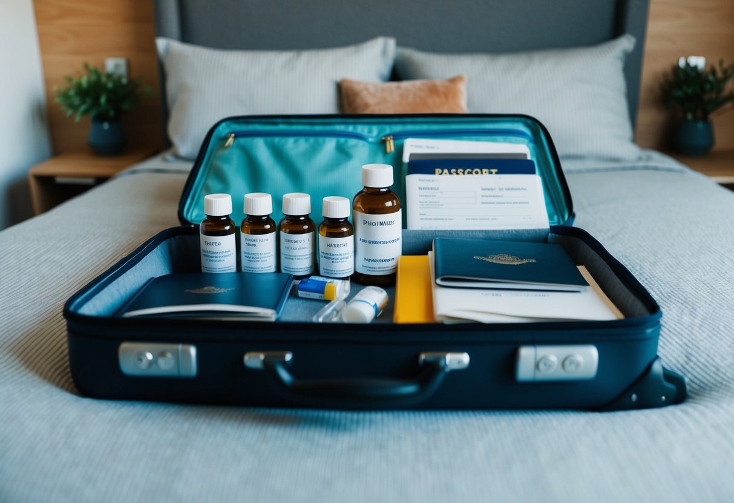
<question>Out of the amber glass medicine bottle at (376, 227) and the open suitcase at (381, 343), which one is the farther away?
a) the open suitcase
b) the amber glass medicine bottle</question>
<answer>b</answer>
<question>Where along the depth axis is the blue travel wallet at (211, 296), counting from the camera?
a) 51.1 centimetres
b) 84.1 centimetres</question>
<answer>b</answer>
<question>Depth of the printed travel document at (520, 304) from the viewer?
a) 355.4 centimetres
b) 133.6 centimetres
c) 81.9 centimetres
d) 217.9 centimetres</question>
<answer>c</answer>
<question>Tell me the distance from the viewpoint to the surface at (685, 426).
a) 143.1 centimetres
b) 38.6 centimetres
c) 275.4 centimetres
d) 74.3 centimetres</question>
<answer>d</answer>
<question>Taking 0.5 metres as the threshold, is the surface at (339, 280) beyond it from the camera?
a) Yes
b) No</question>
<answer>a</answer>
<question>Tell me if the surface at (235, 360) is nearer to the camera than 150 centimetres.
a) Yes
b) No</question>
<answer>a</answer>
